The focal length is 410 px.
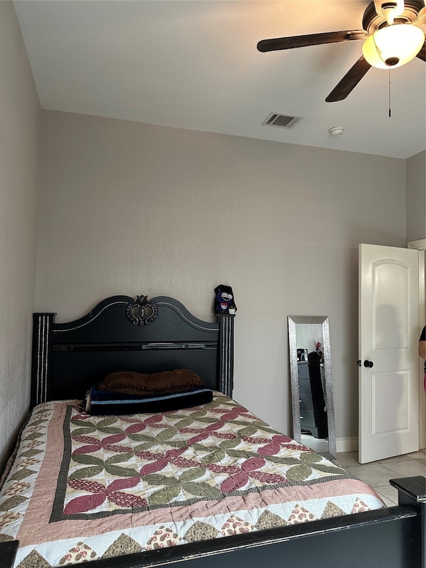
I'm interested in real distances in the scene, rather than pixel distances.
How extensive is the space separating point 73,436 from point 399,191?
12.1ft

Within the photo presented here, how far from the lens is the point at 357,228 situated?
3.92 meters

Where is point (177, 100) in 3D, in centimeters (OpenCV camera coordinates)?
(-26, -134, 296)

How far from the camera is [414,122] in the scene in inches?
129

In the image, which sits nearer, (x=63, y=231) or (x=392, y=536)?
(x=392, y=536)

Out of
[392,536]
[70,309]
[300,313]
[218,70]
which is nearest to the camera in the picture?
[392,536]

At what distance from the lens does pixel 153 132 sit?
11.0ft

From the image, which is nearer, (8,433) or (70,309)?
(8,433)

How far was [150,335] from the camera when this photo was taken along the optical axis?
10.4ft

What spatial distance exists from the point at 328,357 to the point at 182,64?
105 inches

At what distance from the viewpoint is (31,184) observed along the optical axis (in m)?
2.72

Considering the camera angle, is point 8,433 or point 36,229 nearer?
point 8,433

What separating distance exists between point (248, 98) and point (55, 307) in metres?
2.09

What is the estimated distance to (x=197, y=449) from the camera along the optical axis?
6.30 feet

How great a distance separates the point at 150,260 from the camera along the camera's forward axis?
3.30m

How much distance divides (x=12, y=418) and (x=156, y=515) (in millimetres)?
1323

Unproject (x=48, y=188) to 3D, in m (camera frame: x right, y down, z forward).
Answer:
(-1.26, -0.73, 3.11)

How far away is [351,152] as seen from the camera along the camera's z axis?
3920mm

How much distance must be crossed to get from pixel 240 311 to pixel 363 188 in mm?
1748

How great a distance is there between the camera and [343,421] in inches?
149

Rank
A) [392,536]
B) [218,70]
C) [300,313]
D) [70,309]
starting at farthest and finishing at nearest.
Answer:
[300,313] > [70,309] > [218,70] > [392,536]

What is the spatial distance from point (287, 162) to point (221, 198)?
739 mm

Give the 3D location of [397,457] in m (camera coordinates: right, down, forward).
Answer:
(1.67, 1.57, 3.66)
